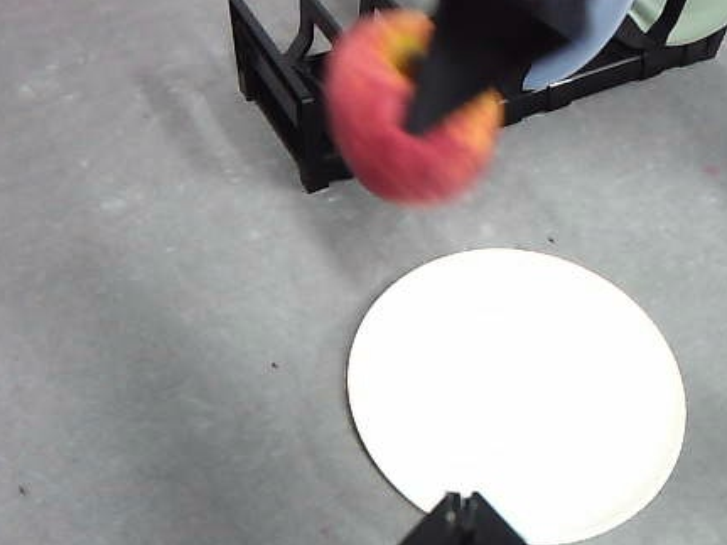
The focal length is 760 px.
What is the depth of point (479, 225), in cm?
55.1
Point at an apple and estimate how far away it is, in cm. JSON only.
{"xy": [398, 107], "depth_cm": 31.6}
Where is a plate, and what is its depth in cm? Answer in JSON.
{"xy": [518, 395], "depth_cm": 47.0}
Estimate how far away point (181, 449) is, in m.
0.43
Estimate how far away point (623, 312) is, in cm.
50.9
